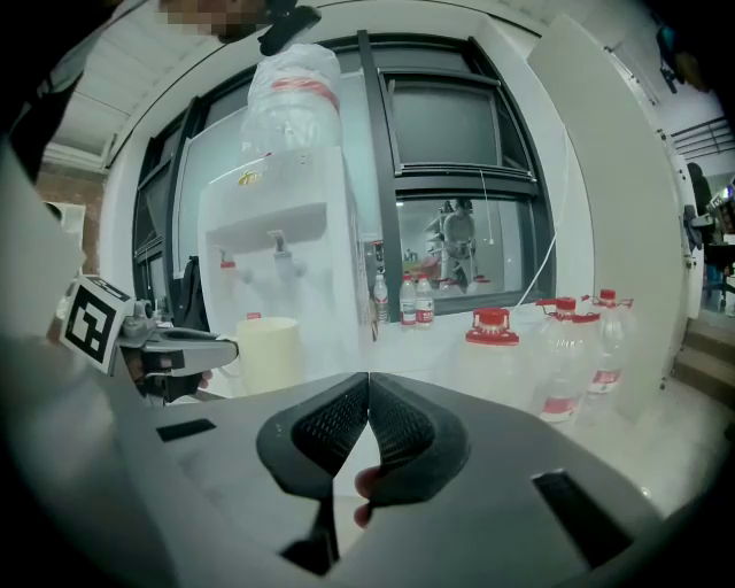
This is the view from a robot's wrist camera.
range to pixel x=393, y=188 = 30 in
depth separation pixel x=338, y=182 to pixel x=258, y=246 = 2 in
camera range to pixel x=447, y=288 = 44 in
camera depth of pixel x=478, y=162 = 34 in
pixel x=278, y=292 observed depth = 11 in
pixel x=256, y=185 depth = 9 in
measured distance pixel x=478, y=162 to pixel x=258, y=246 = 52 in
